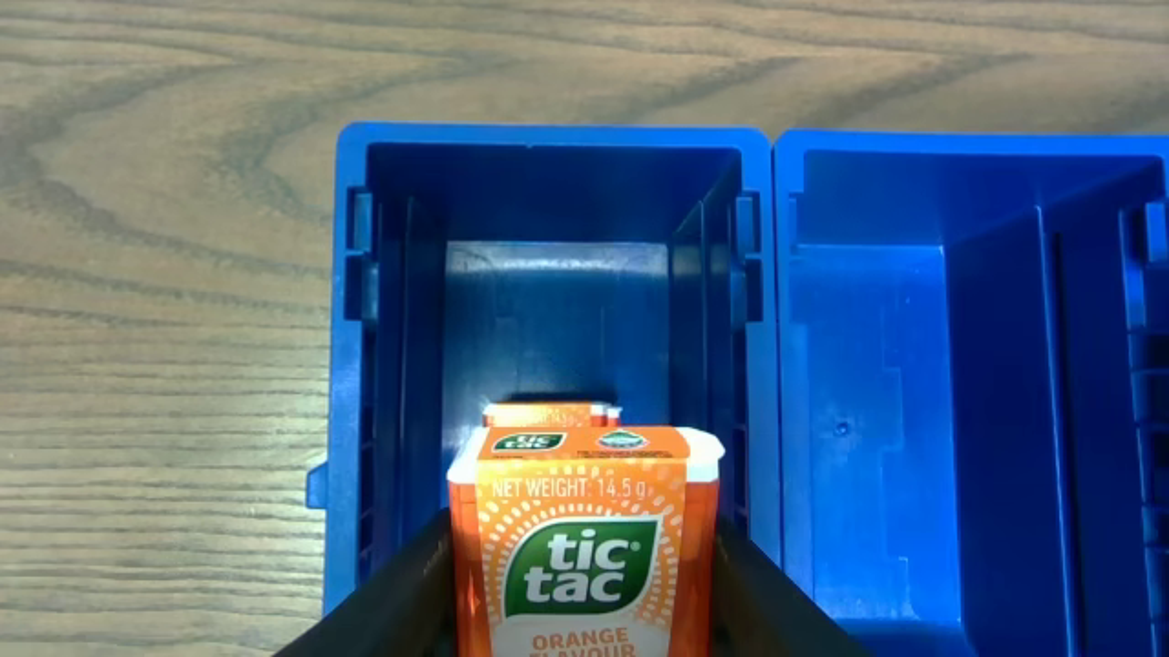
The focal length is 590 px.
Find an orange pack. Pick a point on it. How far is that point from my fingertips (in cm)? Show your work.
Where the fingertips would meet: pixel (573, 549), depth ≈ 9.6 cm
Orange pack: pixel (581, 500), depth ≈ 7.3 cm
Ahead = object depth - fingertip depth = 7.3 - 9.6 = -2.3 cm
Right of the fingertips ≈ 0.1 cm
Down from the fingertips ≈ -1.5 cm
Distance = √(ahead² + right² + down²) = √((-2.3)² + 0.1² + (-1.5)²) = 2.7 cm
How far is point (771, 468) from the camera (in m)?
0.130
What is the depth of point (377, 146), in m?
0.136
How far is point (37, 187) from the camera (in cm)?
21.7
